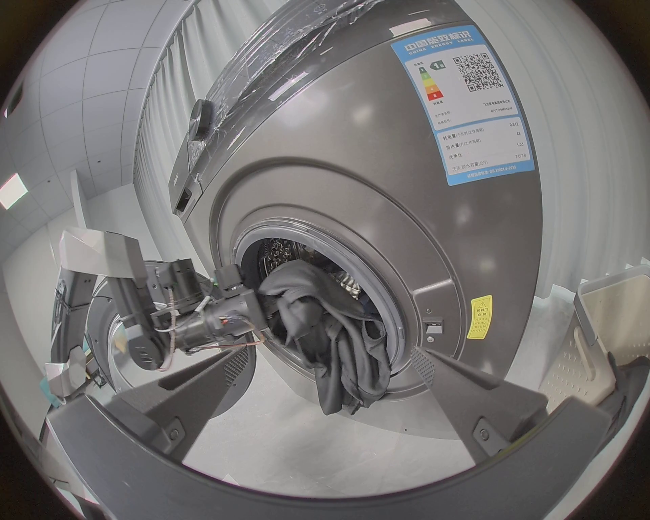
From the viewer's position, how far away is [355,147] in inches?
4.66

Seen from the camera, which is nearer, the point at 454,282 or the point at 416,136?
the point at 416,136

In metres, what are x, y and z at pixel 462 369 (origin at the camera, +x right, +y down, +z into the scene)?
(0.060, 0.049, 0.057)

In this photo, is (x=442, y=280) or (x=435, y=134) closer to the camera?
(x=435, y=134)

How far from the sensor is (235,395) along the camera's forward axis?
0.363 metres

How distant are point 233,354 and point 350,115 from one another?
0.173 meters

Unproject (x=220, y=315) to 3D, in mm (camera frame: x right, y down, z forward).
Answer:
(-130, 69, 192)

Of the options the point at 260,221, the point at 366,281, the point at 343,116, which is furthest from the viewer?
the point at 260,221

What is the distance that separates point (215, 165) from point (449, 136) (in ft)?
0.866

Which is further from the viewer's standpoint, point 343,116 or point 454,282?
point 454,282

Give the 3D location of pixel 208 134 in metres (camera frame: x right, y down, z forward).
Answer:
(-0.151, -0.160, 0.169)

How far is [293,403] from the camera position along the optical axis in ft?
1.845

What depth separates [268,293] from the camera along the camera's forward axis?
0.208m

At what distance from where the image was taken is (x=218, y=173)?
8.01 inches

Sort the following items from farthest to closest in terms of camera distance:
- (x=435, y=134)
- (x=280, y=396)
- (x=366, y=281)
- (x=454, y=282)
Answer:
(x=280, y=396), (x=366, y=281), (x=454, y=282), (x=435, y=134)

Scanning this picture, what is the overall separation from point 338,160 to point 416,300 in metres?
0.148

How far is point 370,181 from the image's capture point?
128mm

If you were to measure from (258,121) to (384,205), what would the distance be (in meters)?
0.147

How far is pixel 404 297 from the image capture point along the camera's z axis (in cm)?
16.9

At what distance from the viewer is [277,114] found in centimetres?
12.9

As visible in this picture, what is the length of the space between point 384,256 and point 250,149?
180 mm

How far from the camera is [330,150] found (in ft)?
0.423

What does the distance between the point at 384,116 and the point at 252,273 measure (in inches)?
13.29
